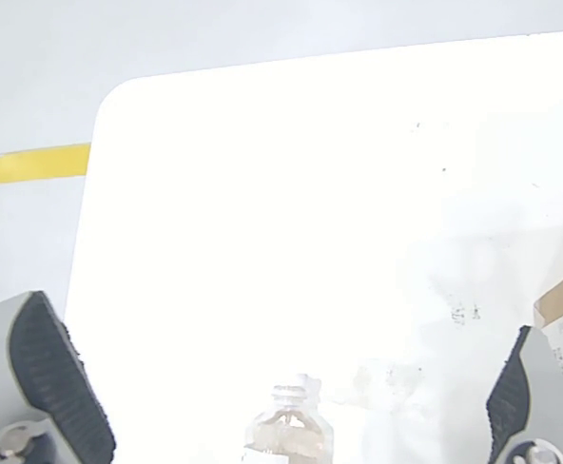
> Say which is nearer to the lens: pixel <181, 234> or pixel <334, 311>. Tell me briefly.
Pixel <334, 311> is in front.
> What is the depth value of pixel <380, 140>? Tell me briefly.
The camera is 47.2cm from pixel <380, 140>.
> distance camera pixel <513, 165>
Tell me briefly.
43.0cm, roughly.
> Checking: how far is pixel <60, 57> from my camera right now? Tell me briefly.
Pixel <60, 57> sits about 151.2cm away.
> what is distance of pixel <69, 111> to the camera
Tell me briefly.
I'd say 142.7cm.
